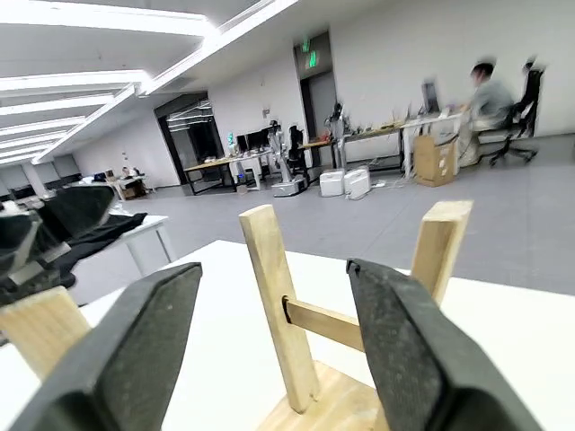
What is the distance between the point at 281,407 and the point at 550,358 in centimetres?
29.7

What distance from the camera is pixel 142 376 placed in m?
0.063

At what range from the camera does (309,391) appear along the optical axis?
274 mm

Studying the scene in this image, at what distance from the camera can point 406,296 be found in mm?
67

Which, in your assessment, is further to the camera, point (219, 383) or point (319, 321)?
point (219, 383)

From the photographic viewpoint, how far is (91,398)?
0.049 m

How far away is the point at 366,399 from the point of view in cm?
27.6

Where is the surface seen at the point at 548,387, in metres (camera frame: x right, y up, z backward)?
(0.265, -0.152, -0.267)

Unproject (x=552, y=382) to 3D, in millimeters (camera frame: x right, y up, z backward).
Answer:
(271, -149, -269)

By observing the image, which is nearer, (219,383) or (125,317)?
(125,317)

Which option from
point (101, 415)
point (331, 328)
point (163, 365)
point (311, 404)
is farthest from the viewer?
point (311, 404)

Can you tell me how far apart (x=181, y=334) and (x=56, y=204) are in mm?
203

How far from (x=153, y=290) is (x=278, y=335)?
0.563ft

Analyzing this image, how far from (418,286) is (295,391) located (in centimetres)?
23.5

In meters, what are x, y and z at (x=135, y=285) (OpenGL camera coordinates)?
(-0.040, -0.013, -0.073)

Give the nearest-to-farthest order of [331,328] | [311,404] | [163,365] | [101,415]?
1. [101,415]
2. [163,365]
3. [331,328]
4. [311,404]

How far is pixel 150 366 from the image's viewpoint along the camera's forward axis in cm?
6.6

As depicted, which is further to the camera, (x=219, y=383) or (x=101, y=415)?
(x=219, y=383)

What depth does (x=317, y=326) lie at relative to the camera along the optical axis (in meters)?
0.199

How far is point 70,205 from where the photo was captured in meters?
0.215

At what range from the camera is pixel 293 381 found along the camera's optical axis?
0.253m

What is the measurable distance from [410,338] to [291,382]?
0.225 m
